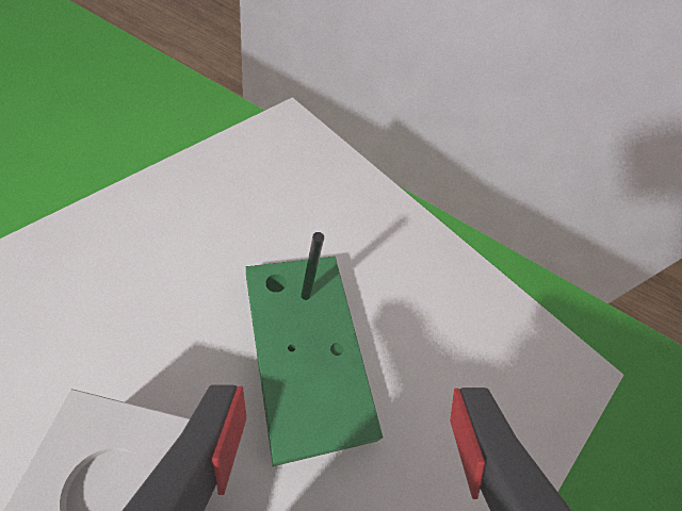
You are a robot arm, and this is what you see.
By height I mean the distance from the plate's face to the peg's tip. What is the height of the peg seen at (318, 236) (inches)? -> 2.4
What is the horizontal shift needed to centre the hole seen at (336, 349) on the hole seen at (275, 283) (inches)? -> 2.1
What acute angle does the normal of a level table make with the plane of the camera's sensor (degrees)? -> 57
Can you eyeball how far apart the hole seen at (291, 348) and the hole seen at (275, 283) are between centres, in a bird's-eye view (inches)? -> 1.6
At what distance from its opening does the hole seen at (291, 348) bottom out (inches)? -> 0.2
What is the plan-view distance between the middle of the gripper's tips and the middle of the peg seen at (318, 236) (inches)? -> 3.2
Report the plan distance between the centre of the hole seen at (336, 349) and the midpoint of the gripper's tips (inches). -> 1.9
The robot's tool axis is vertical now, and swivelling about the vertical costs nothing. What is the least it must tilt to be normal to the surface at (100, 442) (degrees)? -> 0
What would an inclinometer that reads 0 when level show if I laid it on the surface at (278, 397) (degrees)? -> 0
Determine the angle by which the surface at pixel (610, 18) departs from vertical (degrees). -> 0
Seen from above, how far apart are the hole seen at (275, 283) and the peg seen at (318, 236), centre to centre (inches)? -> 0.8
